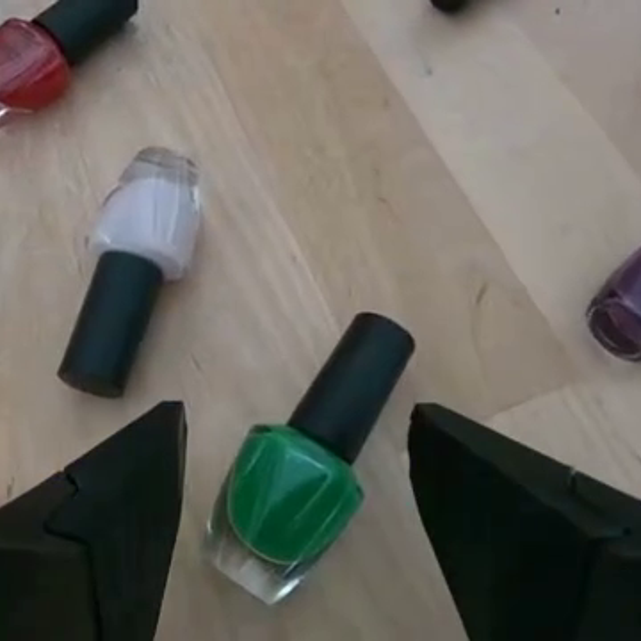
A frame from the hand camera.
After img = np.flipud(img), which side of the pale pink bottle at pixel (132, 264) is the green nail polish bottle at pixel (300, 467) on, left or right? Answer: Right
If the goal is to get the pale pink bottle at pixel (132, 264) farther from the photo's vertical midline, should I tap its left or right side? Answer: Right
